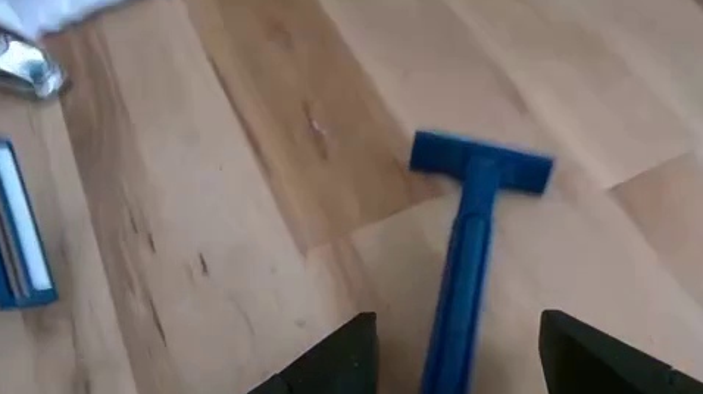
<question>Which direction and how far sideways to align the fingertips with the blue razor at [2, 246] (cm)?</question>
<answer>10.2 centimeters left</answer>
